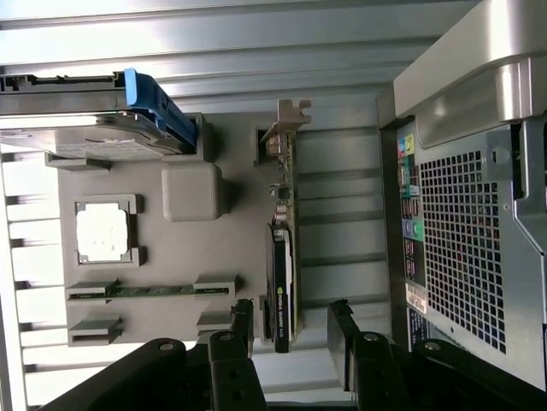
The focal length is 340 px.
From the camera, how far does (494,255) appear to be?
180 mm

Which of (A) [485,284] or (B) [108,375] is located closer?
(B) [108,375]

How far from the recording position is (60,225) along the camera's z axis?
306 millimetres

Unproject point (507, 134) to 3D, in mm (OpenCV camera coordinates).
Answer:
(114, -37, 162)

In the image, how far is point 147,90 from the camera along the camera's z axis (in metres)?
0.155

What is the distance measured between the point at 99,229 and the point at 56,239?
0.193 feet

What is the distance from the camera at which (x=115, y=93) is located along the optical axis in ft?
0.514

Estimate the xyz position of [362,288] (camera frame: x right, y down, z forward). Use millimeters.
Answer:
(85, 75, 318)

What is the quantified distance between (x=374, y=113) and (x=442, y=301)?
17.4cm

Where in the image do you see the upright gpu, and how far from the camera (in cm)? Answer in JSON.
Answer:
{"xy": [287, 248], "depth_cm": 23.3}

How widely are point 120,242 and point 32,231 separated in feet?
0.318

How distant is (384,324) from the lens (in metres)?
0.318

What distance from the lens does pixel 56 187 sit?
312mm

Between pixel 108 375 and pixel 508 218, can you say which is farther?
pixel 508 218

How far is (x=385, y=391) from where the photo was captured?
3.06 inches

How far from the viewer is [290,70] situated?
1.024ft

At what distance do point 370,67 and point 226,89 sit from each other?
13.6cm

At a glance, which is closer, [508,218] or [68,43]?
[508,218]
